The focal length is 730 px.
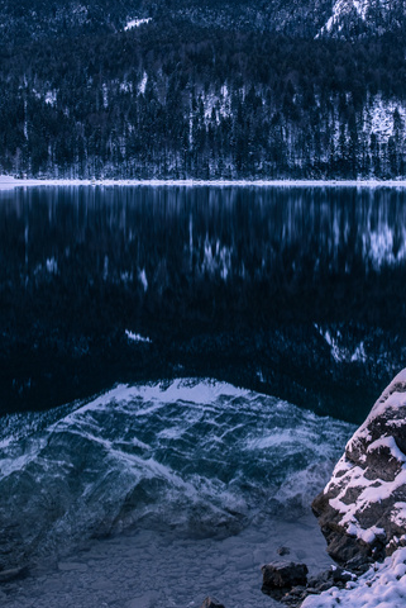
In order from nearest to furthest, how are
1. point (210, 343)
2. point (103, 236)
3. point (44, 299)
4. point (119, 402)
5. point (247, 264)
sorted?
point (119, 402)
point (210, 343)
point (44, 299)
point (247, 264)
point (103, 236)

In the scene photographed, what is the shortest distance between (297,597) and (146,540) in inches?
114

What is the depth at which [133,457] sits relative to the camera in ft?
48.7

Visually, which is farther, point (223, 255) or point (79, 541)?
point (223, 255)

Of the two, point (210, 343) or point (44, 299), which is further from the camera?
point (44, 299)

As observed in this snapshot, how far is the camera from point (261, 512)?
12.5 metres

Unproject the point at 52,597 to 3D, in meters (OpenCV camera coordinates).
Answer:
(-1.90, 3.78, 10.34)

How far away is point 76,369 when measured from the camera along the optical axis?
2176cm

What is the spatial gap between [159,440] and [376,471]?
5.53m

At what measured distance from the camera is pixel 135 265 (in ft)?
138

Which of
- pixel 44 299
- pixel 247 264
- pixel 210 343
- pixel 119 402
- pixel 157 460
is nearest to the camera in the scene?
pixel 157 460

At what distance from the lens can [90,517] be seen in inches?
494

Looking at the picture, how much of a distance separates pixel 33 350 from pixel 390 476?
1547 centimetres

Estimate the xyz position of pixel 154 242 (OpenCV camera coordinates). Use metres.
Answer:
(-3.28, -4.41, 52.48)

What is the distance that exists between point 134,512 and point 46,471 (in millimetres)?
2472

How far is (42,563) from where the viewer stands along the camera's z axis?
11273 mm

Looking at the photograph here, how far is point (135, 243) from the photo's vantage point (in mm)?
51966

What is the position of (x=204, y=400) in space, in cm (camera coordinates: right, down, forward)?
(9, 233, 1832)

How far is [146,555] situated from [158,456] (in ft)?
11.9

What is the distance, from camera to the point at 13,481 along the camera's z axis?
1398cm

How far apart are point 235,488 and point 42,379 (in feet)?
29.4

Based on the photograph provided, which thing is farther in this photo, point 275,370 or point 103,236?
point 103,236

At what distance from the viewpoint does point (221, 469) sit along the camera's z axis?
1411cm
